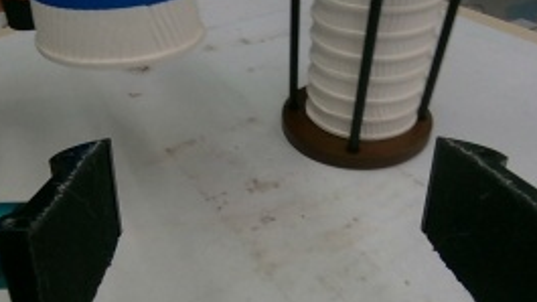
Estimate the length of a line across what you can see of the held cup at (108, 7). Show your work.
Real size ≈ 6.7 cm
Edges: (31, 7), (197, 7)
Apparent size = 197 - 31 = 166 px
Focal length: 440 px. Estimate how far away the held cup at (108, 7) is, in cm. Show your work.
Distance = focal length * real size / apparent size = 440 * 6.7 / 166 = 17.8 cm
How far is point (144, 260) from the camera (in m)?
0.240
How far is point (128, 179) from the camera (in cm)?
29.4
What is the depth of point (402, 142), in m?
0.290
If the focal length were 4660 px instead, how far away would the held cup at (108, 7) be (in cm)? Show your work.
Distance = focal length * real size / apparent size = 4660 * 6.7 / 166 = 188.1 cm
